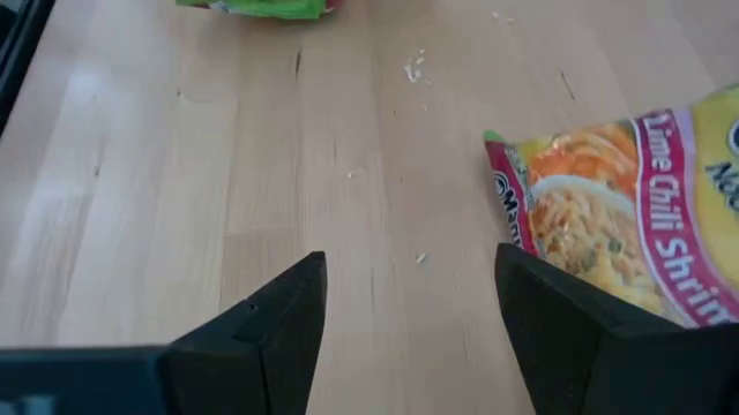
Moving straight along its axis, the tool tip reaches the level of the Lime Chili Shrimp packet after 4 cm.
Laterally, the Lime Chili Shrimp packet lies away from the gripper tips by 9 cm to the right.
As shown by the wrist cam, the gripper reaches the Lime Chili Shrimp packet in aim by moving up.
